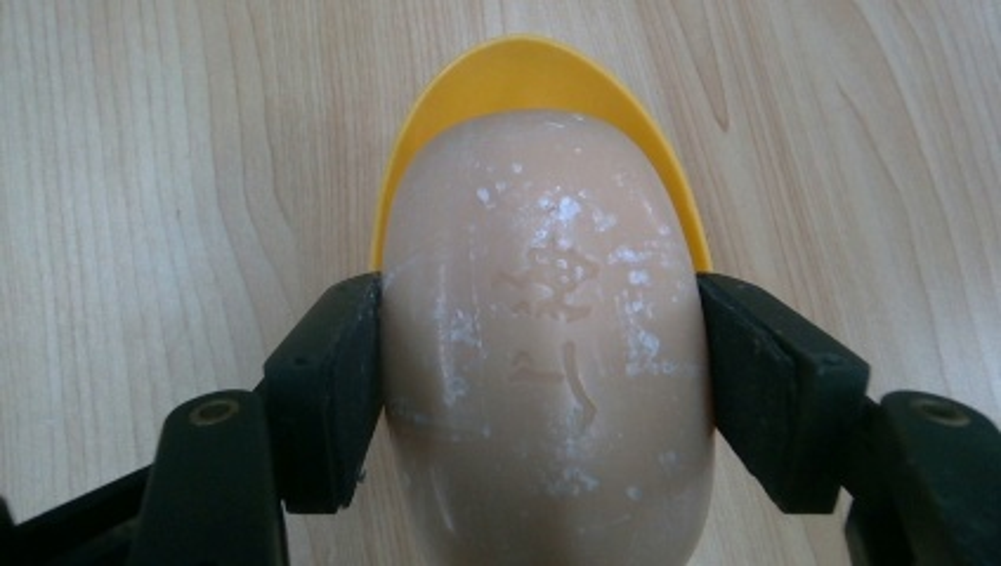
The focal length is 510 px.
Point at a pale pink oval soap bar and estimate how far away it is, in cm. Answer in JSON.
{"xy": [546, 380], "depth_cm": 7.3}
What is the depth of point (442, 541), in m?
0.078
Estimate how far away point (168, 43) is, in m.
0.176
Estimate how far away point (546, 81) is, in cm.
12.4
